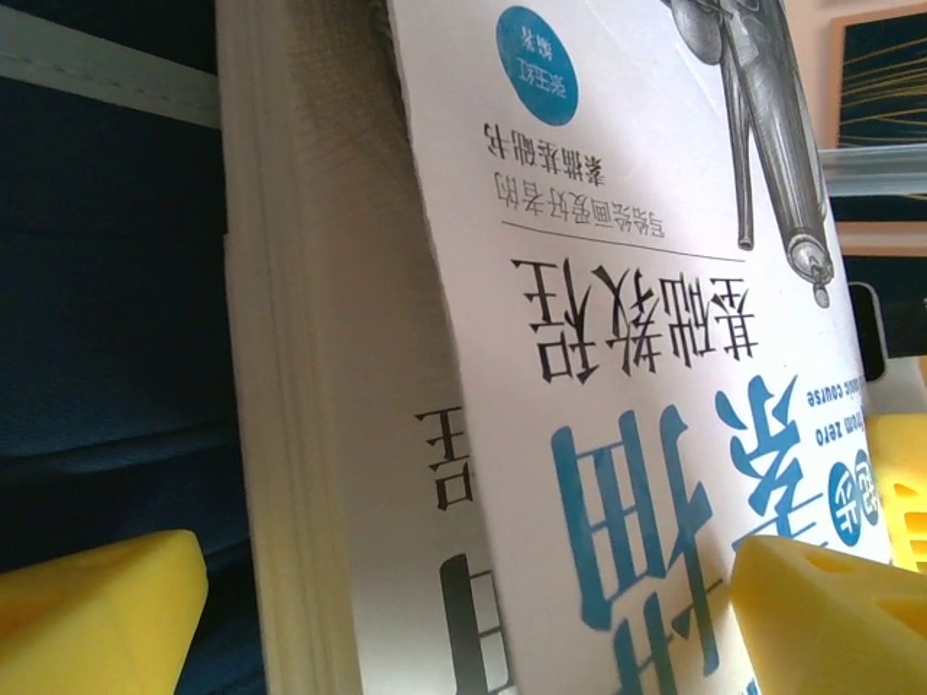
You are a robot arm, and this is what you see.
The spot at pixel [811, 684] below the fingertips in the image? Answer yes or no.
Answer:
yes
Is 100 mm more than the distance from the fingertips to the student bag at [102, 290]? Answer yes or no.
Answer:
yes
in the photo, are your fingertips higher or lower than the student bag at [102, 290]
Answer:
lower
